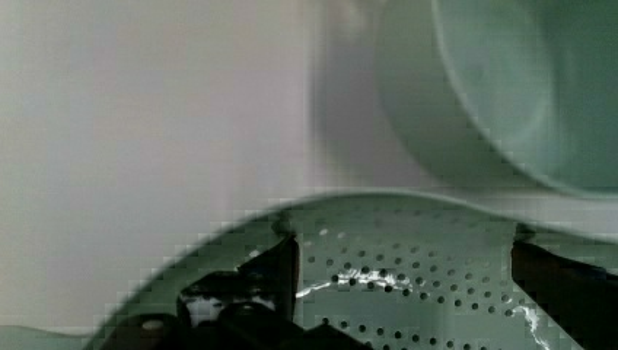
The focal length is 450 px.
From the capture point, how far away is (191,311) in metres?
0.105

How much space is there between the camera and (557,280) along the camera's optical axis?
0.142 metres

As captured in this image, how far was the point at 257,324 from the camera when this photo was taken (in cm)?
9.7

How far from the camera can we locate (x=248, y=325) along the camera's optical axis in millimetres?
97

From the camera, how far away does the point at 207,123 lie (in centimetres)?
20.5

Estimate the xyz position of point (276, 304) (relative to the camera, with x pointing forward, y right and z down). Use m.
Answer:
(0.110, -0.010, 0.033)

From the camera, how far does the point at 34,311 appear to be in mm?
219

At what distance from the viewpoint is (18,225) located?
0.217m

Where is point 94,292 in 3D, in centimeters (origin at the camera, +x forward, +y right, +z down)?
(21.5, -10.6, 5.8)

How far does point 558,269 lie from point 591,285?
0.016 metres

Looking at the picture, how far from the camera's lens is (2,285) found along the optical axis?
8.64 inches

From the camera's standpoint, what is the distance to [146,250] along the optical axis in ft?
0.691

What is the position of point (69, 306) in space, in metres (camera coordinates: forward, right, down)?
(0.217, -0.119, 0.066)
